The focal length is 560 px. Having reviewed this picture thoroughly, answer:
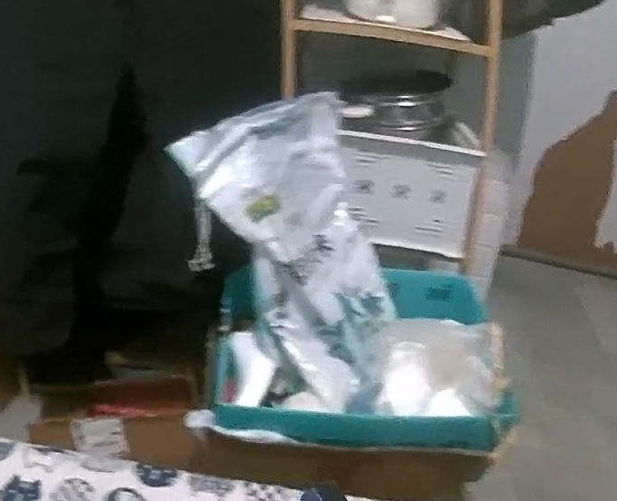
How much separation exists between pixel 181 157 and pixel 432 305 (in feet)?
1.416

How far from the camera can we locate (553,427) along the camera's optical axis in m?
1.115

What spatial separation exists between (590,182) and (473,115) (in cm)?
87.7

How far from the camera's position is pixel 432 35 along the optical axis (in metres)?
0.739

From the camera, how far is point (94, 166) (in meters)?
0.603

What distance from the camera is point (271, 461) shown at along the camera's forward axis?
0.599 metres

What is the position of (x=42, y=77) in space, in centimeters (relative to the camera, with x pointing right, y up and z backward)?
(-26.9, 19.6, -53.6)

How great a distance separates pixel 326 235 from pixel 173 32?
0.304 m

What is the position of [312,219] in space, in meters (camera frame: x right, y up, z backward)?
(0.005, 0.038, -0.684)

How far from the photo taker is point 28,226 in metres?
0.578

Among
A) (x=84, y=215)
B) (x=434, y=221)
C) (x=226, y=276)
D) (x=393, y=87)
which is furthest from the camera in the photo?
(x=393, y=87)

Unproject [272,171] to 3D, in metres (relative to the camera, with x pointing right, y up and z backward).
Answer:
(-0.037, 0.086, -0.613)

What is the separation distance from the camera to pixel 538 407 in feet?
3.819

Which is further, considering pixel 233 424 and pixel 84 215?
pixel 84 215

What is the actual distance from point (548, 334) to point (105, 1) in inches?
51.45

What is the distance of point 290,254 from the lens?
0.605m

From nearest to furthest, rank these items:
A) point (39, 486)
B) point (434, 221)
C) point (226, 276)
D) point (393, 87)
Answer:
point (39, 486), point (226, 276), point (434, 221), point (393, 87)

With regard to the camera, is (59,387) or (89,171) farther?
(59,387)

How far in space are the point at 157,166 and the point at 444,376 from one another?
1.345ft

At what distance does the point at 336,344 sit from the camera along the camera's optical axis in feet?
2.130

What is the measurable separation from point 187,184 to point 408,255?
37.1 centimetres

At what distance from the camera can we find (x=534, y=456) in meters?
1.037

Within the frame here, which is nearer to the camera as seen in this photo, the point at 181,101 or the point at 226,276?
the point at 181,101
